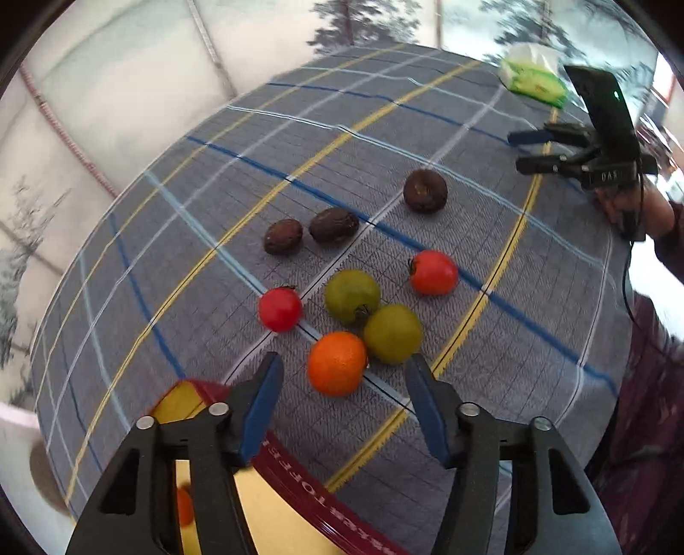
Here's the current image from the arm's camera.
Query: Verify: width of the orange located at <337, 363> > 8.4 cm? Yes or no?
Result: no
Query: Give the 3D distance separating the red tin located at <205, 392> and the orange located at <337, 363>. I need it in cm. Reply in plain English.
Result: Going straight from the red tin located at <205, 392> to the orange located at <337, 363> covers 8.3 cm.
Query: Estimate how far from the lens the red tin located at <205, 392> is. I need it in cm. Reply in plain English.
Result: The range from the camera to the red tin located at <205, 392> is 13.4 cm.
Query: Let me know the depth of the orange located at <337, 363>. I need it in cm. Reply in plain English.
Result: The distance from the camera to the orange located at <337, 363> is 14.3 cm.
